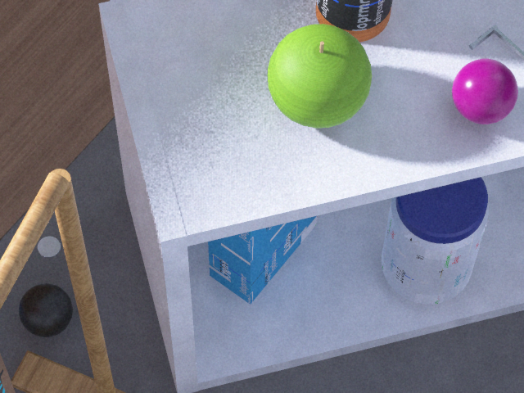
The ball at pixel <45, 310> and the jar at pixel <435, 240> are 0.31 m apart.
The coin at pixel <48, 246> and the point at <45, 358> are 0.10 m apart.
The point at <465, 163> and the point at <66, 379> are 0.40 m apart.
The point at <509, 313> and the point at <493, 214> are 0.08 m apart.
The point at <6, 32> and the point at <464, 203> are 0.64 m apart.
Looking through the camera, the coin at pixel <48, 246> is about 1.40 m away.
